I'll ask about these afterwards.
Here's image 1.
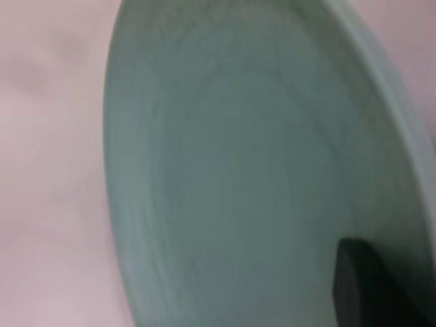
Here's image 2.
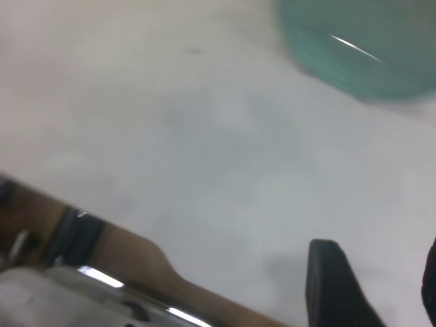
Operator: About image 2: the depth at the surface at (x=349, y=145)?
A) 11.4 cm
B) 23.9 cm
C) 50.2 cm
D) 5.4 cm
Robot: C)
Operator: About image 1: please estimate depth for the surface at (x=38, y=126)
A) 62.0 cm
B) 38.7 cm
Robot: B)
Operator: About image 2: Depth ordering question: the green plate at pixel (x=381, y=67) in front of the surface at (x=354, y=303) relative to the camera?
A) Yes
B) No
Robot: B)
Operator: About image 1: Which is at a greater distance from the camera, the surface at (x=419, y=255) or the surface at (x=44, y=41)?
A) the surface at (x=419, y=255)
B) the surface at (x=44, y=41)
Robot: B)
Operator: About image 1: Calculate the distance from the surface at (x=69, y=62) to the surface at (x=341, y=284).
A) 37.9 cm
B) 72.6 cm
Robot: A)
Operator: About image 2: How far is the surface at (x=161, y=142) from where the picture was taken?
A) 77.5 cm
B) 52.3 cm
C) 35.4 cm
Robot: B)
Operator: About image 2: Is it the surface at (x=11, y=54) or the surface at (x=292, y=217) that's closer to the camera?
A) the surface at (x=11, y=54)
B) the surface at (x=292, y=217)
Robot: B)
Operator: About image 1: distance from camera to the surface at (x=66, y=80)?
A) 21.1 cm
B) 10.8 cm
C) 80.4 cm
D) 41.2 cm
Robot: D)
